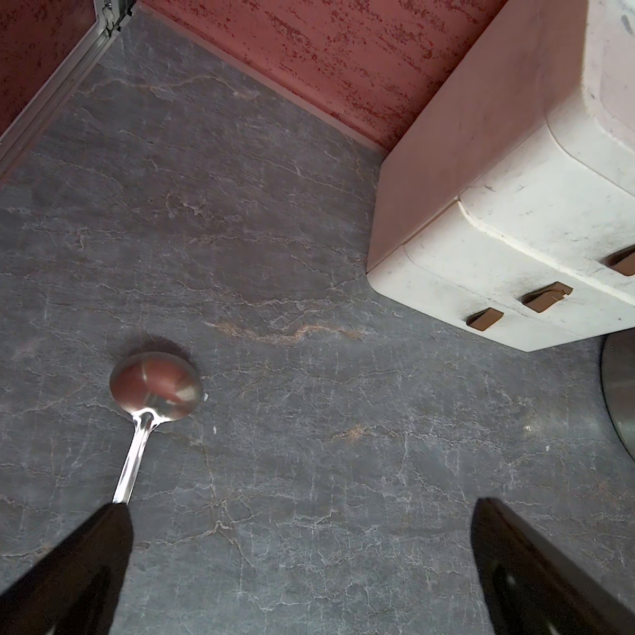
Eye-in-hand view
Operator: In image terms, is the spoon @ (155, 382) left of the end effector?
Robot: Yes
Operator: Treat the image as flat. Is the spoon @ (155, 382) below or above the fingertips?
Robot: Above
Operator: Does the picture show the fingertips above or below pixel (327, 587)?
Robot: Above
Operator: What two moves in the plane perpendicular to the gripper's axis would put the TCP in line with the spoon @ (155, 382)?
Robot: 0.117 m left; 0.086 m down
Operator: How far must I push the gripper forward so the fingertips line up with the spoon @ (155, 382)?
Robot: ~0.170 m
